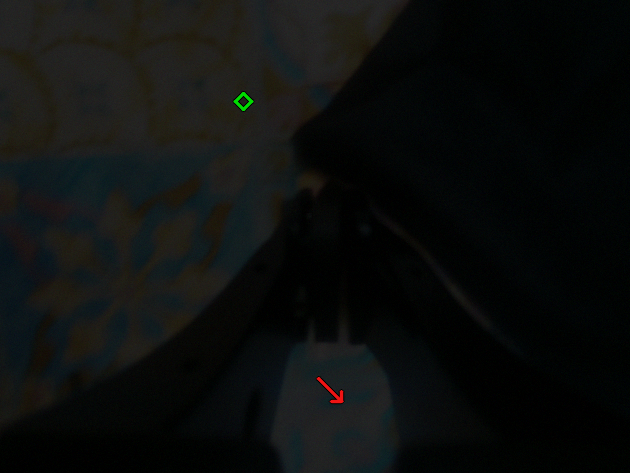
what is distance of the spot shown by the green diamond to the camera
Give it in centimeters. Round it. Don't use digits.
Eleven centimetres
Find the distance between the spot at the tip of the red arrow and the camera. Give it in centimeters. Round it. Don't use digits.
Thirteen centimetres
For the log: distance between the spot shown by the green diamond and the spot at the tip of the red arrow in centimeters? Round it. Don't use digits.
Ten centimetres
